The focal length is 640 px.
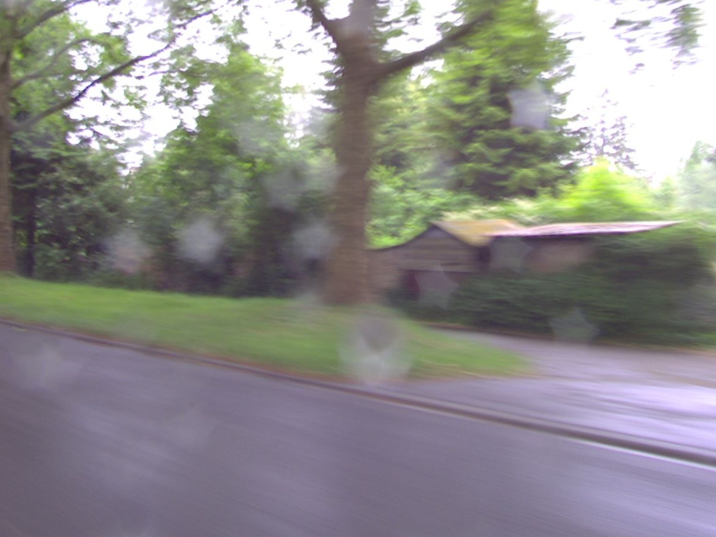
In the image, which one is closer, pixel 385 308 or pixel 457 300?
pixel 385 308

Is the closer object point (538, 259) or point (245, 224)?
point (538, 259)

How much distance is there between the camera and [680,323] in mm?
12586

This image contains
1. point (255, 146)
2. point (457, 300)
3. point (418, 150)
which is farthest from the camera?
point (255, 146)

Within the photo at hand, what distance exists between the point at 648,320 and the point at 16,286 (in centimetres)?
1570

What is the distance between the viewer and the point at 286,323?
965cm

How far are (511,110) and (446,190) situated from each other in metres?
4.65

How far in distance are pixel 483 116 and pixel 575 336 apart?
19.1 m

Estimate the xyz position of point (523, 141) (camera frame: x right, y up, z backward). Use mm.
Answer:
(7699, 5795, -29871)

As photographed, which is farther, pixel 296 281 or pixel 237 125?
pixel 237 125

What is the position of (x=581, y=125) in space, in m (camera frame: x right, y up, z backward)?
(11.37, 7.10, -32.85)

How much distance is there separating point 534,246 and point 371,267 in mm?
6153

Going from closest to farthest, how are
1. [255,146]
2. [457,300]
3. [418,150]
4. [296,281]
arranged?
1. [457,300]
2. [418,150]
3. [296,281]
4. [255,146]

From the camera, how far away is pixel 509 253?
14.8 meters

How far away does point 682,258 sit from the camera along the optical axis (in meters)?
12.8

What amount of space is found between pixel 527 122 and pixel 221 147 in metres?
15.7

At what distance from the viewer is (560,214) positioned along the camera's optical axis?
793 inches

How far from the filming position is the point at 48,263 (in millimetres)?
28729

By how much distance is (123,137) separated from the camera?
2460 centimetres

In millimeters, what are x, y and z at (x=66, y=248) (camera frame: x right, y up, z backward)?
(-14478, 933, -30665)

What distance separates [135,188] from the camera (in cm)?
2828

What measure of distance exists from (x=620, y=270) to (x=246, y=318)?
25.6 feet

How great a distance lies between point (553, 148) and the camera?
106 ft
